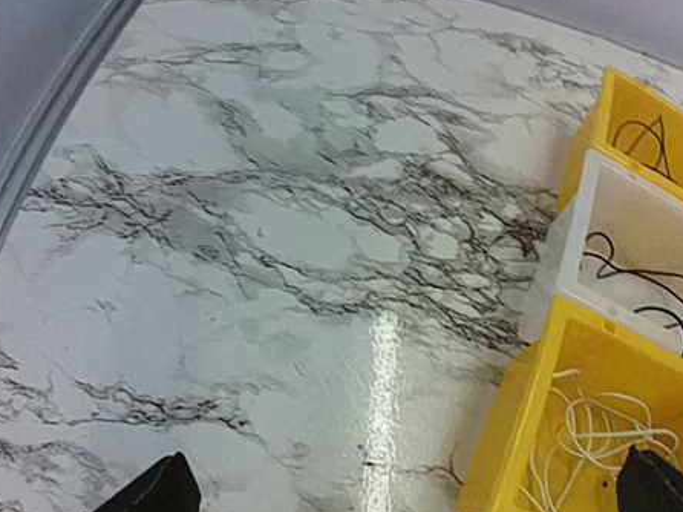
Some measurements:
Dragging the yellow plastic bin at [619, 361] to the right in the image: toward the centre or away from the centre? away from the centre
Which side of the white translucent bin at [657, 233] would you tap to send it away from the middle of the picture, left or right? left
